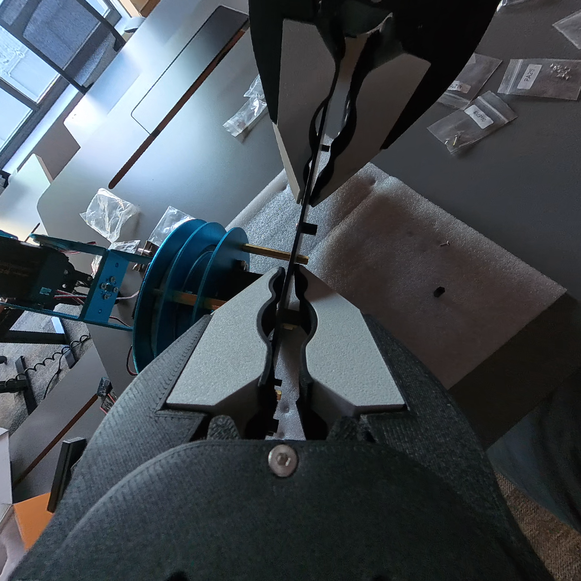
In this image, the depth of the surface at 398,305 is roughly 22.0 centimetres.
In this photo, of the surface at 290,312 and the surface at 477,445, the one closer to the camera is the surface at 477,445.
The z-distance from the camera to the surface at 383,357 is 7.7 centimetres.
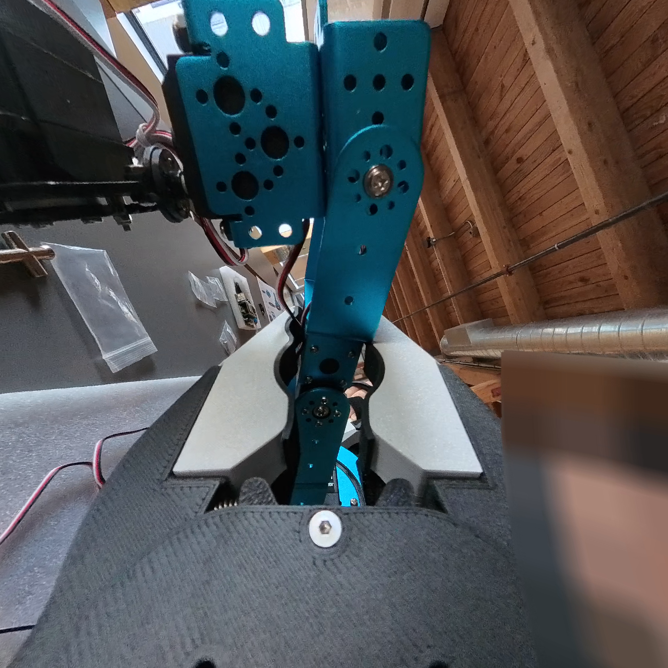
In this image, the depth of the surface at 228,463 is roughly 6.5 centimetres.
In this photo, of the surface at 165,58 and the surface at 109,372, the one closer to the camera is the surface at 109,372.
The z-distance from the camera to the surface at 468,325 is 342.0 centimetres.
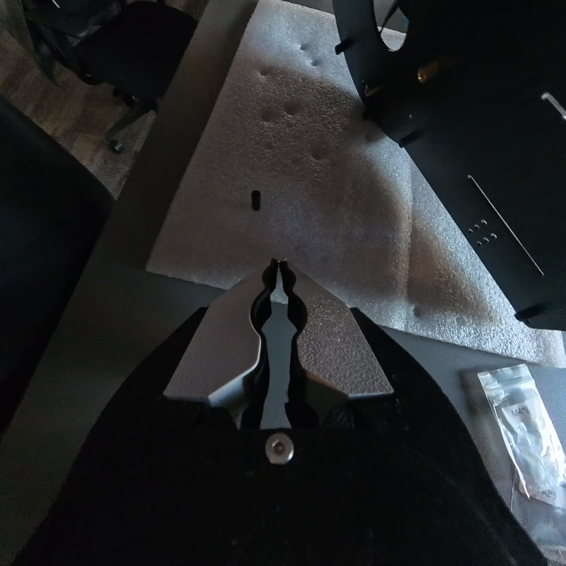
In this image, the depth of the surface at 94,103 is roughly 147.0 centimetres.
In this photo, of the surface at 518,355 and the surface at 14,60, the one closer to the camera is the surface at 518,355.
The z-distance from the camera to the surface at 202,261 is 15.8 centimetres.
